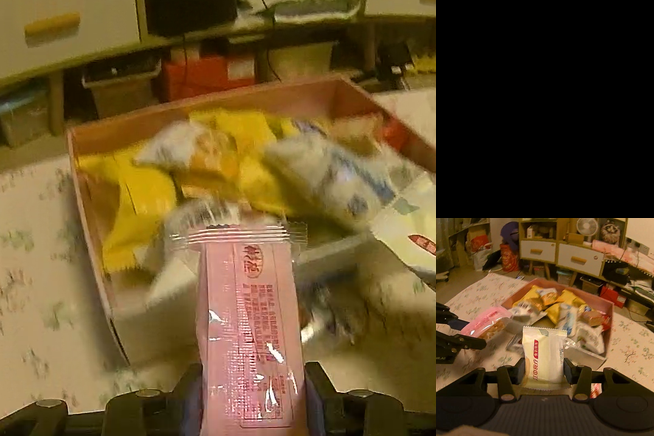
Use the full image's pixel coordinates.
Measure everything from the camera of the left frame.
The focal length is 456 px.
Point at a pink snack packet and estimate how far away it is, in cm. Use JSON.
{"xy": [248, 350], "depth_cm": 14.5}
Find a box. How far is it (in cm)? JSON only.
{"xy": [87, 210], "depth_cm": 27.7}
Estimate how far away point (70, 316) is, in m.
0.271
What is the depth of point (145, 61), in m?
0.977
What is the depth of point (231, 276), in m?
0.159
